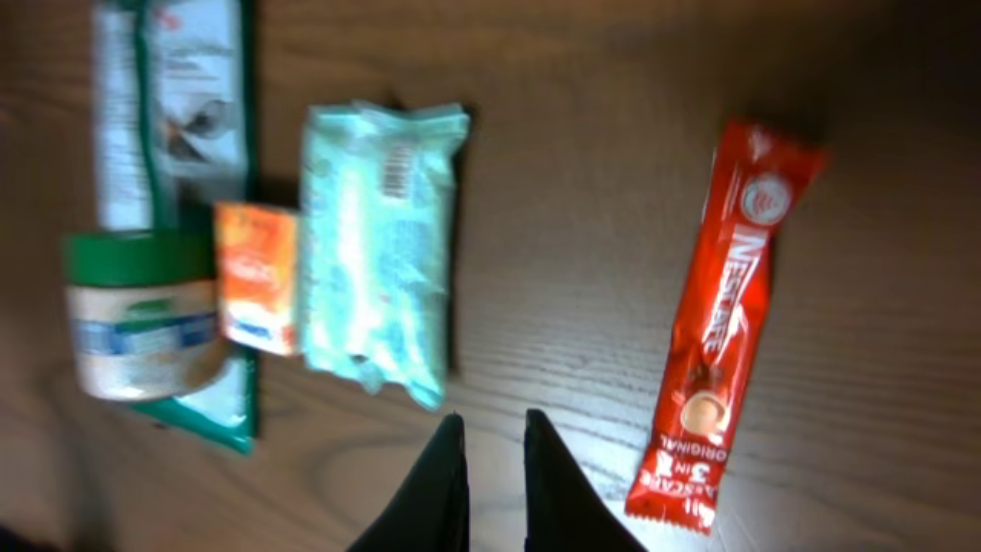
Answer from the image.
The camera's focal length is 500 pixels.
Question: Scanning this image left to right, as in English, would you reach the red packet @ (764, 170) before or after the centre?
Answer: after

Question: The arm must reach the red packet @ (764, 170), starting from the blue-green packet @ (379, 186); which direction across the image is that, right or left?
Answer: right

